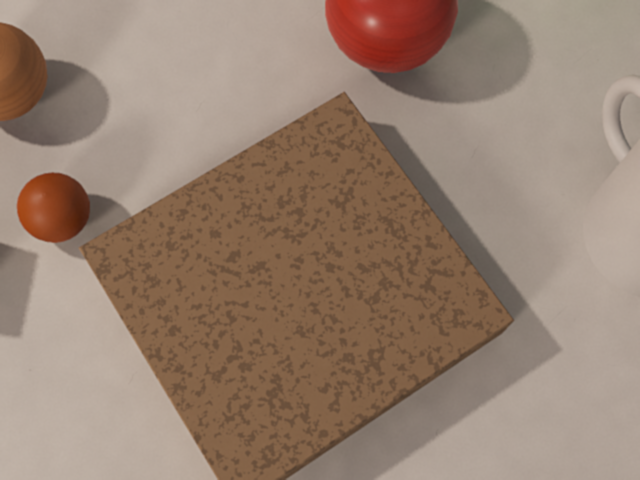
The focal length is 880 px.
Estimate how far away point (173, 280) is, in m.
0.471
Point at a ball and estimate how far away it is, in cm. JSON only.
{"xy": [53, 207], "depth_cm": 47.9}
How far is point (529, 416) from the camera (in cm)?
48.4
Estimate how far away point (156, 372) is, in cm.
45.5
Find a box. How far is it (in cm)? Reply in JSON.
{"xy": [294, 294], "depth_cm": 46.9}
